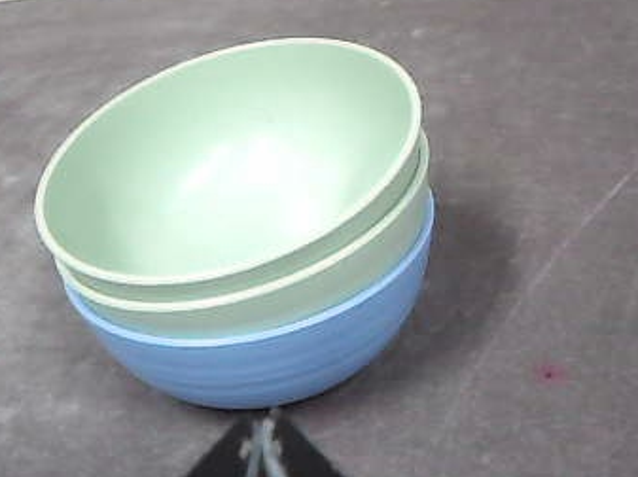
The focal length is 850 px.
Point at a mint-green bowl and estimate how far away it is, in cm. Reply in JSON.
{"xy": [230, 171], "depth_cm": 37.0}
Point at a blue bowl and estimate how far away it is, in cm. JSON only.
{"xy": [283, 364], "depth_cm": 26.7}
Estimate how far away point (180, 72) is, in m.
0.343
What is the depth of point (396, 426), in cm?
29.1
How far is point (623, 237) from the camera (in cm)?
35.0
